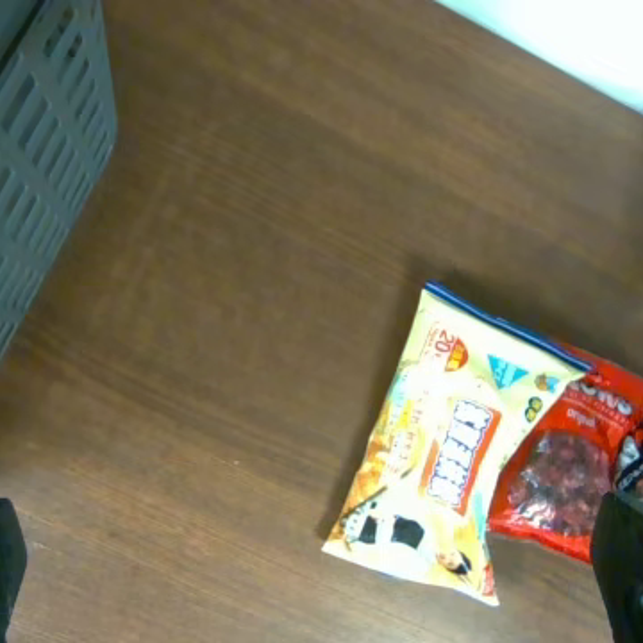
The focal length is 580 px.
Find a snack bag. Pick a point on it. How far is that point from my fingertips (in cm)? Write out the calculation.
Where the fingertips would meet: pixel (307, 528), depth ≈ 9.5 cm
Snack bag: pixel (483, 375), depth ≈ 43.3 cm
Ahead = object depth - fingertip depth = 43.3 - 9.5 = 33.8 cm
Right of the fingertips ≈ 12.7 cm
Down from the fingertips ≈ 0.6 cm
Straight-line distance = √(ahead² + right² + down²) = √(33.8² + 12.7² + 0.6²) = 36.1 cm
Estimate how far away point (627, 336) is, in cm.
50.1
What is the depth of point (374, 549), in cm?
43.3
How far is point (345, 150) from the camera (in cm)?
48.4
